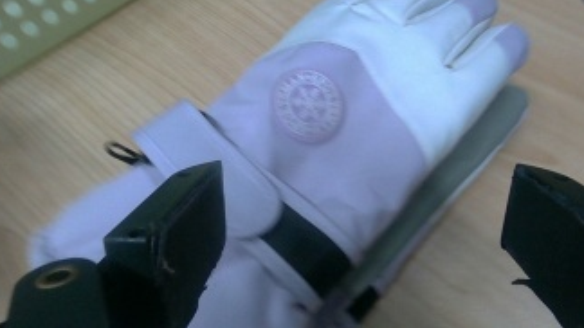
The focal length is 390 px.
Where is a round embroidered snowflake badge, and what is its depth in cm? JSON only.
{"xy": [309, 105], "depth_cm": 15.5}
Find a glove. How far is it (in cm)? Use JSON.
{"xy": [336, 125], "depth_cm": 15.8}
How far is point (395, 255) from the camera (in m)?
0.171
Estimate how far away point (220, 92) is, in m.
0.254
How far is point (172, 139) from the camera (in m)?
0.147
